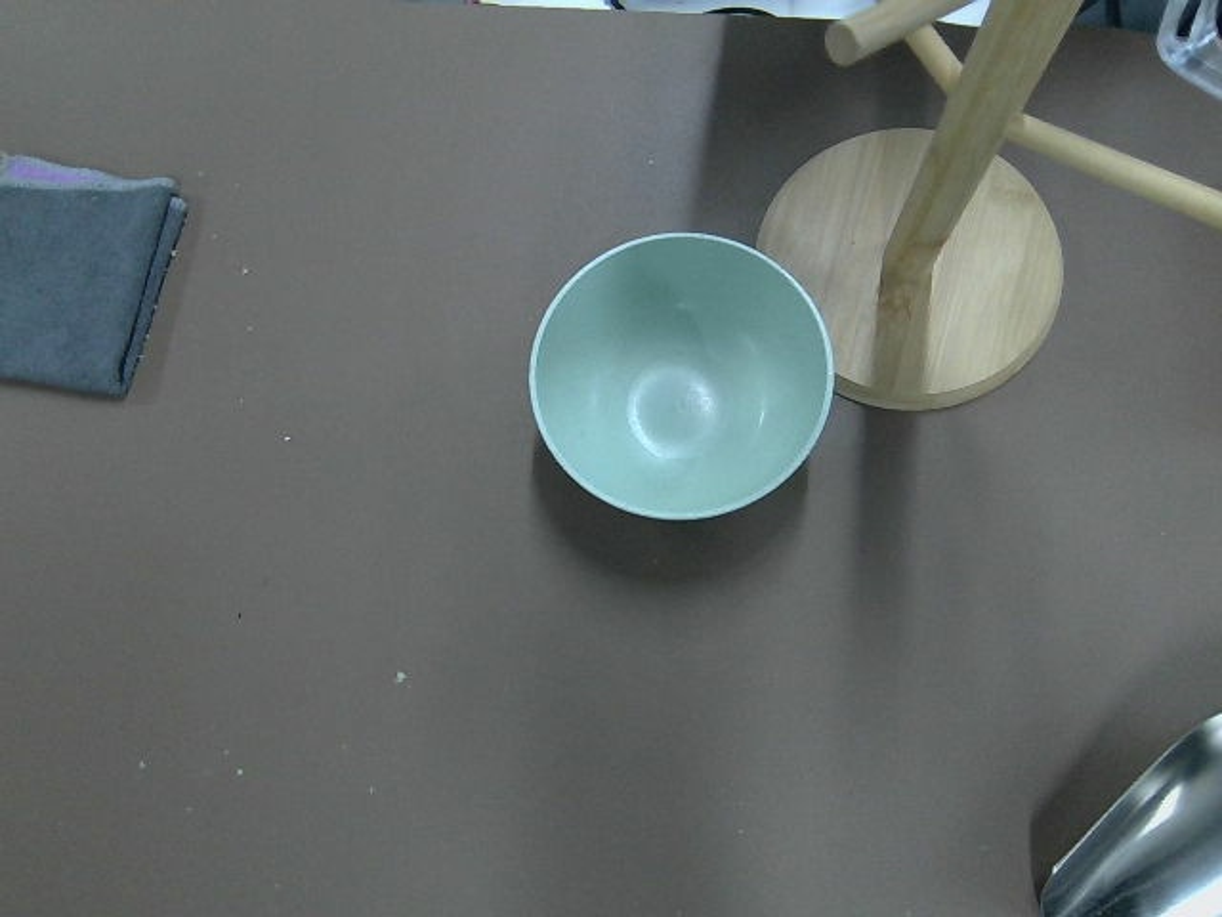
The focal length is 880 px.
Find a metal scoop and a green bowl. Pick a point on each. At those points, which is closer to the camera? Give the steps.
Metal scoop: at (1148, 860), depth: about 35.6 cm
Green bowl: at (680, 358), depth: about 44.2 cm
Depths: 35.6 < 44.2
Closer to the camera: metal scoop
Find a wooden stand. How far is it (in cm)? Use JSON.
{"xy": [923, 247], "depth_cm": 40.5}
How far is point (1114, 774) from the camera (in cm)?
38.8
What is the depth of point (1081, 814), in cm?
38.5
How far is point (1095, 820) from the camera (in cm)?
38.4
